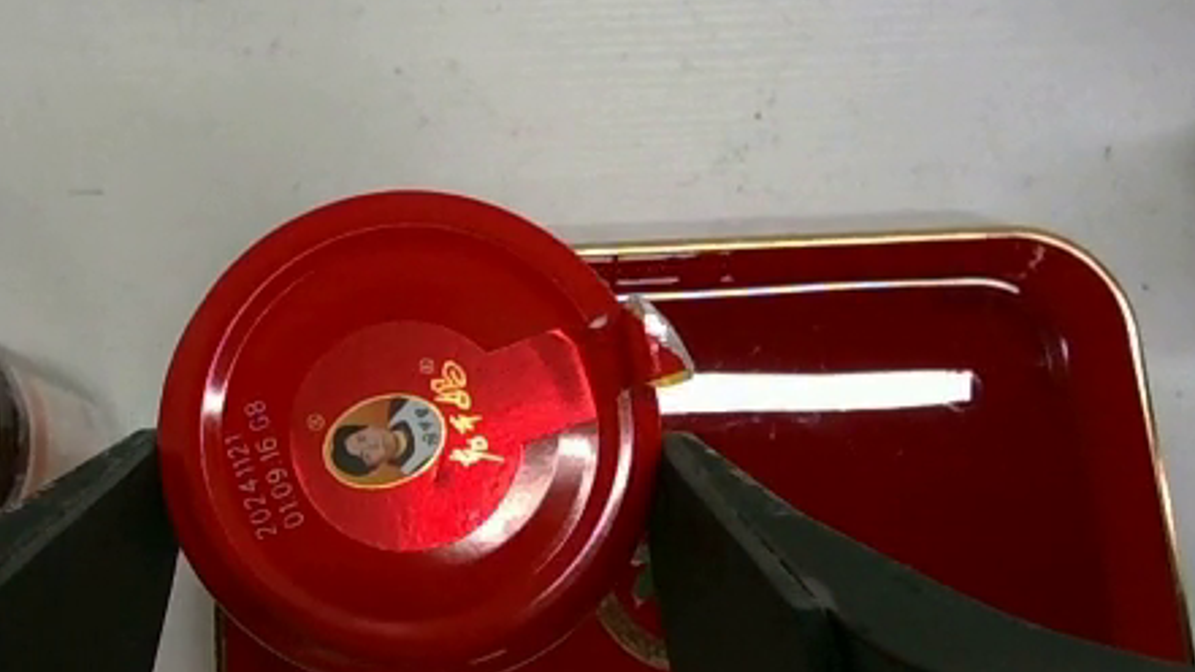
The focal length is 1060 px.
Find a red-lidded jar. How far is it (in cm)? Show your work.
Position in the image: (407, 418)
Edge pixels: (170, 380), (645, 499)
Size in pixels = √((645 - 170)² + (499 - 380)²) = 490 px
Actual size ≈ 6.4 cm
Depth = focal length · actual size / size in pixels = 1060 · 6.4 / 490 = 13.8 cm
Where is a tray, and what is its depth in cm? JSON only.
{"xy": [938, 391], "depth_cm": 28.6}
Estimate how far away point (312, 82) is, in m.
0.301
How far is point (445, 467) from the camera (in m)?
0.136
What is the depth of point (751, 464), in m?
0.281
